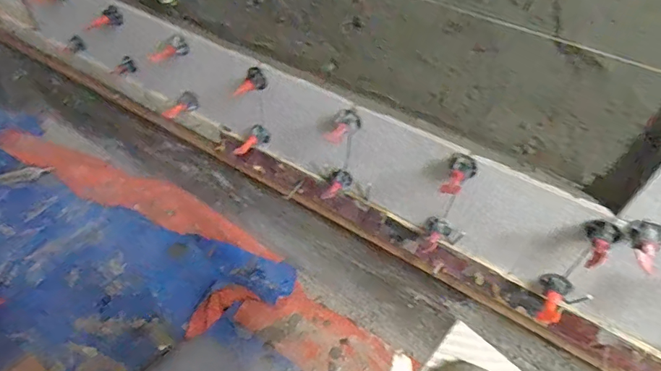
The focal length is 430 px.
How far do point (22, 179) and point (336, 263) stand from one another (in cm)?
80.7

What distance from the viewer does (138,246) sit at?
989 millimetres

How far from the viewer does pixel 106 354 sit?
33.10 inches

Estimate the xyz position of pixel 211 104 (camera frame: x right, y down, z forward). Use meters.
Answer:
(-0.201, -0.136, 0.722)

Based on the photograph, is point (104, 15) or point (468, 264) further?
point (104, 15)

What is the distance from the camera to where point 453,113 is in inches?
18.90

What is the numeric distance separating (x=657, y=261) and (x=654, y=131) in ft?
0.47

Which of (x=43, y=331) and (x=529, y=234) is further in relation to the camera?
(x=43, y=331)

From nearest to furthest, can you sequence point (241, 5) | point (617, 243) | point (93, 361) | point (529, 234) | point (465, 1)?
point (465, 1) < point (617, 243) < point (529, 234) < point (241, 5) < point (93, 361)

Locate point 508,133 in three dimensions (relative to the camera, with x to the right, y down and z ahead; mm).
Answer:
(189, -55, 466)

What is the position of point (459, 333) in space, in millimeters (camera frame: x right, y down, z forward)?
(90, 104, 308)

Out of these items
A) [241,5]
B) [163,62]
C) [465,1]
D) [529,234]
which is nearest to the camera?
[465,1]

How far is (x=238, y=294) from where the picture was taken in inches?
35.13

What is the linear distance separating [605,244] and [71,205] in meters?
1.11

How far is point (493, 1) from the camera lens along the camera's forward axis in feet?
1.27

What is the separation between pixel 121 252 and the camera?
3.176 ft

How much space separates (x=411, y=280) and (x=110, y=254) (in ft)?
2.20

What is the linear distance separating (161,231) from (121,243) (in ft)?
0.30

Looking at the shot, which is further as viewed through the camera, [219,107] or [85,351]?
[85,351]

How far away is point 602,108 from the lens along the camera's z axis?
0.40m

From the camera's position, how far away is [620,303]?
496mm

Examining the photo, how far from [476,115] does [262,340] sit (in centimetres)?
63.1

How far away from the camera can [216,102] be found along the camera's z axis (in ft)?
2.34
